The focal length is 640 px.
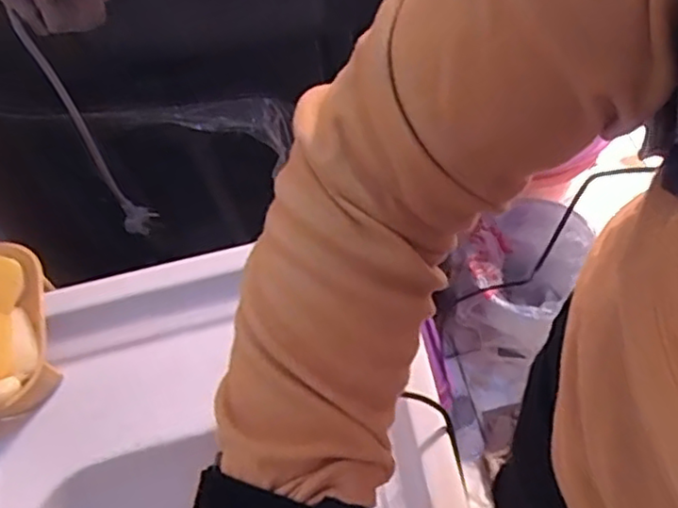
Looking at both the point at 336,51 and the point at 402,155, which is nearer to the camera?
the point at 402,155

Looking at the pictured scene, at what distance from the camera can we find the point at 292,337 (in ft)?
0.921

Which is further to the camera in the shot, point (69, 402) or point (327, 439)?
point (69, 402)

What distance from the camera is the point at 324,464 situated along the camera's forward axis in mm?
283

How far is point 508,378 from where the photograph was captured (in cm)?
133.4

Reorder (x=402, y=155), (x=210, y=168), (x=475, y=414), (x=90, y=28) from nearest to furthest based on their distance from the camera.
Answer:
1. (x=402, y=155)
2. (x=90, y=28)
3. (x=210, y=168)
4. (x=475, y=414)

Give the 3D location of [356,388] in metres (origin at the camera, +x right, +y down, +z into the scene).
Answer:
(0.009, 0.058, 0.286)

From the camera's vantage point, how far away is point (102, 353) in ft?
2.007

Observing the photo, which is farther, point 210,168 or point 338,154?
point 210,168

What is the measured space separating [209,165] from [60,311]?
0.820ft

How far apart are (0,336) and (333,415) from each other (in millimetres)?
397

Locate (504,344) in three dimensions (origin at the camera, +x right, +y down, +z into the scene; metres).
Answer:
(0.319, 0.172, 1.223)

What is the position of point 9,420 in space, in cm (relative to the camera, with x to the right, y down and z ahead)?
(-27.9, 14.0, 59.5)

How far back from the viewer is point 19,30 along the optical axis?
57.2 centimetres

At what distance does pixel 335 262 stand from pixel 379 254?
0.020 m

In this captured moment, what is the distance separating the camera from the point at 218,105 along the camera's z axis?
27.32 inches

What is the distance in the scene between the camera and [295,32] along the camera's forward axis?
0.651 m

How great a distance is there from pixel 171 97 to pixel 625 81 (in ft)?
1.859

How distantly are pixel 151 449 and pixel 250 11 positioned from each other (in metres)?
0.406

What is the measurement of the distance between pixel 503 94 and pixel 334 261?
0.341 feet

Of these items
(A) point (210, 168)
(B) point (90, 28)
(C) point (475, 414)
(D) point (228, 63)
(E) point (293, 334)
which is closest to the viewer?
(E) point (293, 334)

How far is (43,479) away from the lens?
57.8cm

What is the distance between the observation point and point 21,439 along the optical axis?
0.596 m
